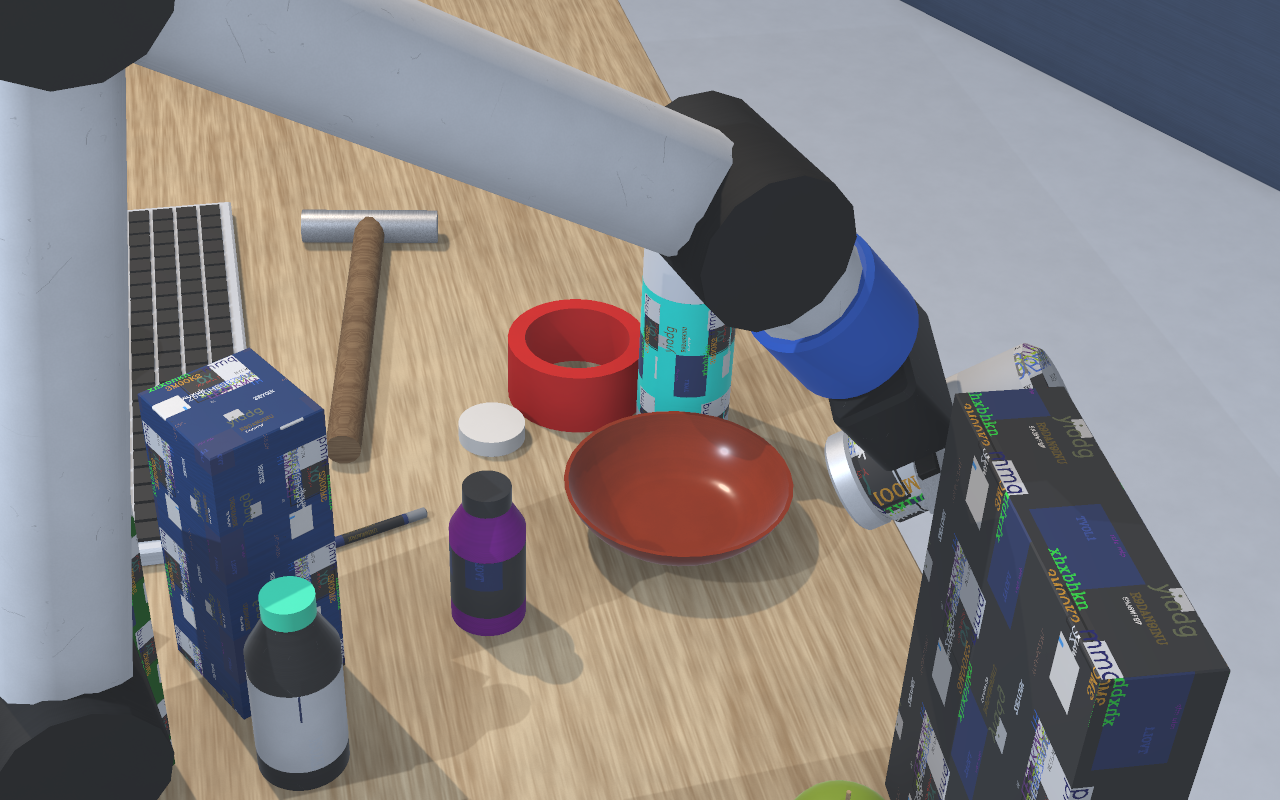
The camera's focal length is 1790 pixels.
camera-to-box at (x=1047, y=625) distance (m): 0.77
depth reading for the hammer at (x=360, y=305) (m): 1.36
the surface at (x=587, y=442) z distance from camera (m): 1.22
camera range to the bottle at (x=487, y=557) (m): 1.08
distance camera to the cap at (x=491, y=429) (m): 1.27
